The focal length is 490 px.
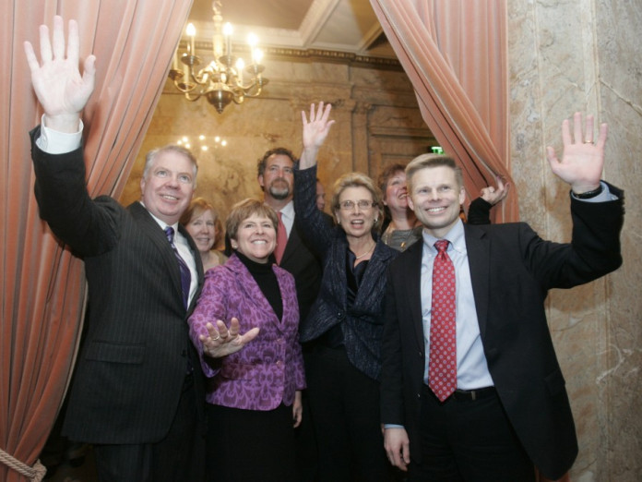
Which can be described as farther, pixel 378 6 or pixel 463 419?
pixel 378 6

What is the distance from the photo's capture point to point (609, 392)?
2.43 meters

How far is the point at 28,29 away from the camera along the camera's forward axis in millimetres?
1836

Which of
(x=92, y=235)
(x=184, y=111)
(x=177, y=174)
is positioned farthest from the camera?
(x=184, y=111)

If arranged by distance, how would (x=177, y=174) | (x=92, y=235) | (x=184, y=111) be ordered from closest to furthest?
(x=92, y=235)
(x=177, y=174)
(x=184, y=111)

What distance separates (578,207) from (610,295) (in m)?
1.14

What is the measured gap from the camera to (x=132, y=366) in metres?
1.76

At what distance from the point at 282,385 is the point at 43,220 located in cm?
123

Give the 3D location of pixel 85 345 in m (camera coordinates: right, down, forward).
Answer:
(-0.86, 0.38, 1.77)

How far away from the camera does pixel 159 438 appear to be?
5.89ft

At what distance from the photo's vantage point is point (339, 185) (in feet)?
8.65

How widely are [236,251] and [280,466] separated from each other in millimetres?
1049

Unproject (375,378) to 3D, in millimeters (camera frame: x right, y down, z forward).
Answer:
(259, 646, 2293)

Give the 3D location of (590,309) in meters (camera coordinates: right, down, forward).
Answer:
(1.36, 0.35, 2.45)

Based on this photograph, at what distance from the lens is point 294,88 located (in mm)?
6220

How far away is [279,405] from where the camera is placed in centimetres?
227

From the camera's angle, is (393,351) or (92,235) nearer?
(92,235)

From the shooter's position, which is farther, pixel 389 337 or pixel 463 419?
pixel 389 337

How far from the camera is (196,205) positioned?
336 centimetres

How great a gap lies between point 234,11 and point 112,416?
496 cm

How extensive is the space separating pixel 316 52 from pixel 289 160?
299cm

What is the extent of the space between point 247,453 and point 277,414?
212 mm

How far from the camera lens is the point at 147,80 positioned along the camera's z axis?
2.02 metres
